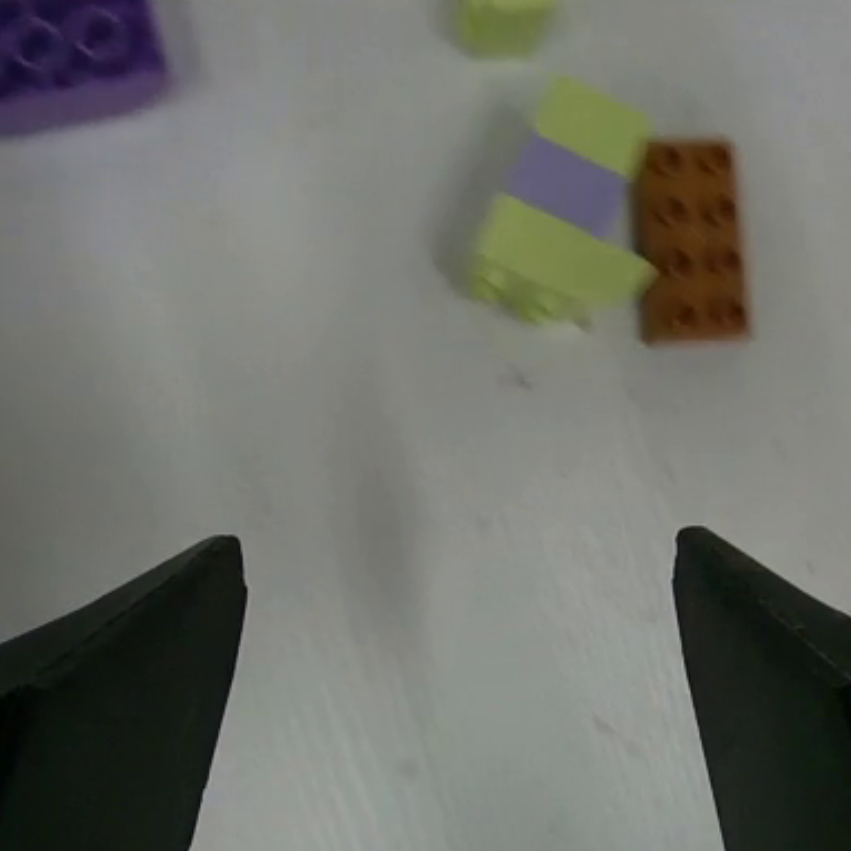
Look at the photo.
[request] To tow the purple brick at (18, 59) farther from the small pale yellow-green plastic brick at (582, 119), which way should the robot drag it, right or left?
[reply] Left.
[request] If the small pale yellow-green plastic brick at (582, 119) were nudged slightly to the right from the camera's view, would the small pale yellow-green plastic brick at (582, 119) and the purple brick at (18, 59) end up closer together or further apart?
[reply] Further apart.
[request] Scanning sideways across the image, starting from which edge, right or left, would the orange brick at (687, 188) turn up sooner?
[reply] Right.
[request] Pushing the orange brick at (687, 188) leftward: does that bring it nearer the image centre?
[reply] Yes.
[request] If the length of the purple brick at (18, 59) is found by multiplying the length of the small pale yellow-green plastic brick at (582, 119) by some factor, would a factor bigger than 1 be wrong?
[reply] No.
